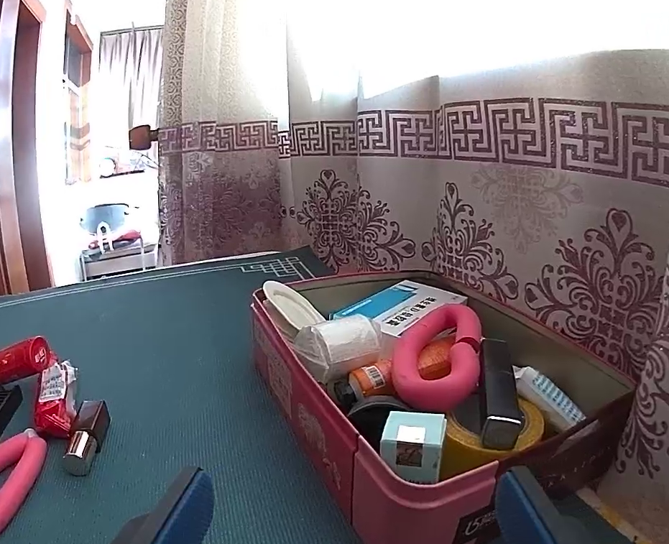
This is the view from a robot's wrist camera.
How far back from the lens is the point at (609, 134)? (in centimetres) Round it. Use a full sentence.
Relative to the camera, the point at (609, 134) sits at a depth of 23 centimetres.
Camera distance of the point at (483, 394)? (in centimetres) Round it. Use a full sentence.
Relative to the camera, the point at (483, 394) sits at a depth of 20 centimetres.
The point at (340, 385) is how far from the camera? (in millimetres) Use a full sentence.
The point at (340, 385) has a depth from the camera of 263 millimetres.
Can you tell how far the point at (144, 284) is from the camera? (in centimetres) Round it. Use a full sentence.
In camera coordinates, the point at (144, 284) has a depth of 56 centimetres.
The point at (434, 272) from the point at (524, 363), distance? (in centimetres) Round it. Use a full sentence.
Taking depth into account, the point at (434, 272) and the point at (524, 363) are 13 centimetres apart.
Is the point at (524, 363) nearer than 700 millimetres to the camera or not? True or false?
True
